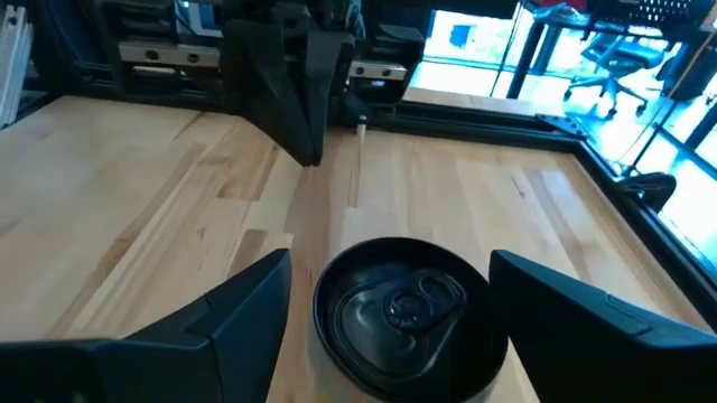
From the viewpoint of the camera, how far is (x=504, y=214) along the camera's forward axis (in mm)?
399

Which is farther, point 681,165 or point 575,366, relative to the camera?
point 681,165

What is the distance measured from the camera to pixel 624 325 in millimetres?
63

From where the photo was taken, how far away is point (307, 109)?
0.193m

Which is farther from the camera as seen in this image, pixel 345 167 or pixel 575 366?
pixel 345 167

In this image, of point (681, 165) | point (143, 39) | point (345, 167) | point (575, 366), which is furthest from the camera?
point (681, 165)

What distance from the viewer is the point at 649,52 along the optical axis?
2.918 metres

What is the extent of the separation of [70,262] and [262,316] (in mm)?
296

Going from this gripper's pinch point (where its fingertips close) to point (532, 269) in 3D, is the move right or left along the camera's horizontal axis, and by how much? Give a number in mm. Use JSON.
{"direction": "right", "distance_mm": 31}

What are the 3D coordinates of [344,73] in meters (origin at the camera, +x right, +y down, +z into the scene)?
(-0.013, -0.081, 0.227)

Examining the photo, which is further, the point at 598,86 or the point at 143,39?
the point at 598,86

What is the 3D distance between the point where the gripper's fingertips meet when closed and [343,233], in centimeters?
24.1

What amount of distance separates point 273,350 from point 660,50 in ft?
12.758

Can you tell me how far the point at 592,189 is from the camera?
1.516 feet

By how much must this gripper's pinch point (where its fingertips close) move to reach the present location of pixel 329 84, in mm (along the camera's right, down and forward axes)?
(-31, -85, 97)

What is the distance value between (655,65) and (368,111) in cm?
351.8

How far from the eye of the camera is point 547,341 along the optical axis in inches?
3.09

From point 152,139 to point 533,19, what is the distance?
236.5 cm

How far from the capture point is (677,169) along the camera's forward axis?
2.429m

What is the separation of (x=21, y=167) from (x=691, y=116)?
3863 mm

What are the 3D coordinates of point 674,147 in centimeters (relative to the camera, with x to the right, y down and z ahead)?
(233.3, -41.8, 271.4)

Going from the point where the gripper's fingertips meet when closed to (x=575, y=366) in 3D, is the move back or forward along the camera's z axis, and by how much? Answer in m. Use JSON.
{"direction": "back", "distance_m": 0.039}

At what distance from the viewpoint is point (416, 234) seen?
1.175 ft

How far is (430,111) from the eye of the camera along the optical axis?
55.0 cm

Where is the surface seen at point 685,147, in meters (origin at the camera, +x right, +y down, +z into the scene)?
(2.404, -0.417, 2.709)

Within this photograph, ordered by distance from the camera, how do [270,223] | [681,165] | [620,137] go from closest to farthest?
[270,223] → [681,165] → [620,137]

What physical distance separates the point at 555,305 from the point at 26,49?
2.002ft
